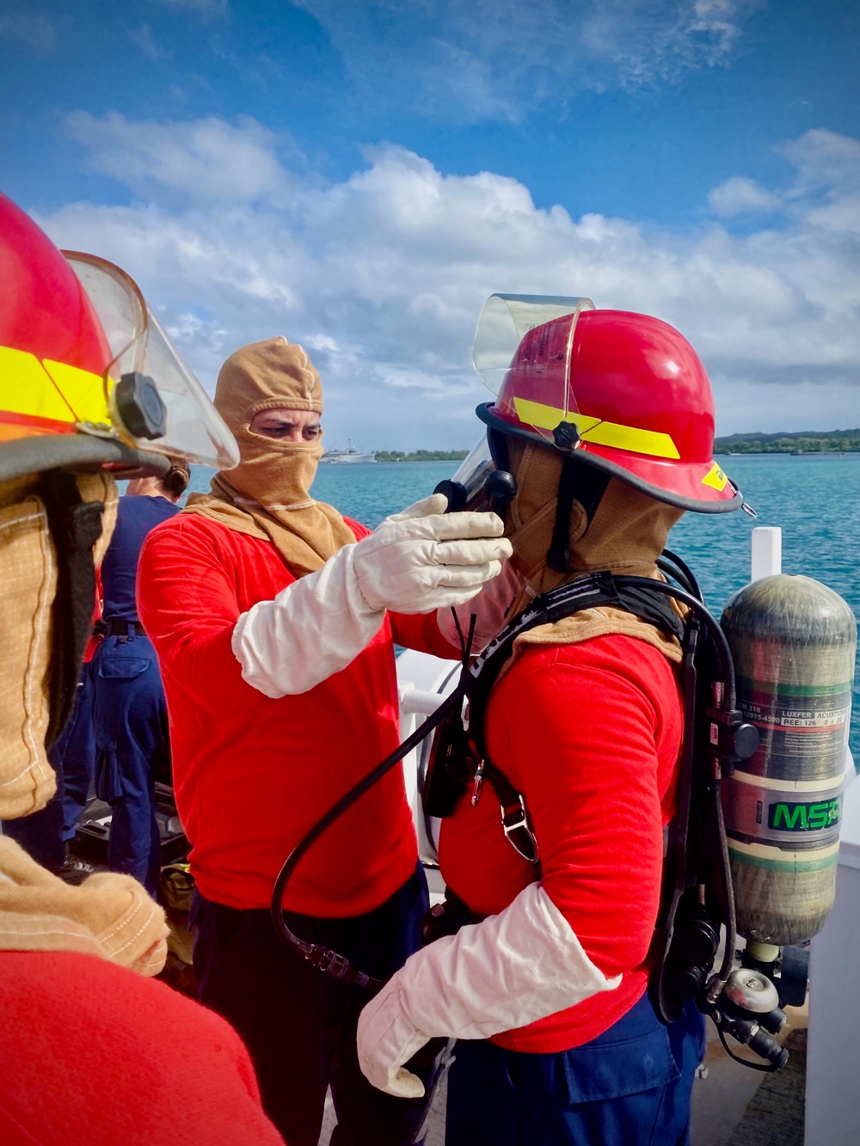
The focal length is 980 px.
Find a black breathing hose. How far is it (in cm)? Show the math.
Pixel: (429, 725)
Edges: (274, 928), (728, 656)
Apparent size = √((728 - 274)² + (928 - 656)²) = 529 px
Physical size ≈ 69.6 cm
Distance = focal length · physical size / apparent size = 980 · 69.6 / 529 = 128.9 cm
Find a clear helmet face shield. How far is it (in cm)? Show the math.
Pixel: (146, 377)
Edges: (72, 251), (203, 464)
Apparent size = √((203 - 72)² + (464 - 251)²) = 250 px
Physical size ≈ 22.3 cm
Distance = focal length · physical size / apparent size = 980 · 22.3 / 250 = 87.4 cm
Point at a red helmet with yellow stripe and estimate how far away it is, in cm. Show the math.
Pixel: (605, 393)
Edges: (483, 315), (742, 499)
Apparent size = √((742 - 483)² + (499 - 315)²) = 318 px
Physical size ≈ 37.8 cm
Distance = focal length · physical size / apparent size = 980 · 37.8 / 318 = 116.5 cm
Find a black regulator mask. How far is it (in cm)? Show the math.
Pixel: (482, 479)
Edges: (457, 512), (504, 436)
Apparent size = √((504 - 457)² + (512 - 436)²) = 89 px
Physical size ≈ 11.7 cm
Distance = focal length · physical size / apparent size = 980 · 11.7 / 89 = 128.8 cm
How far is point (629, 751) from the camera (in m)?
0.988
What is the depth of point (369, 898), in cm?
142.2
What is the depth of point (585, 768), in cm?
98.0
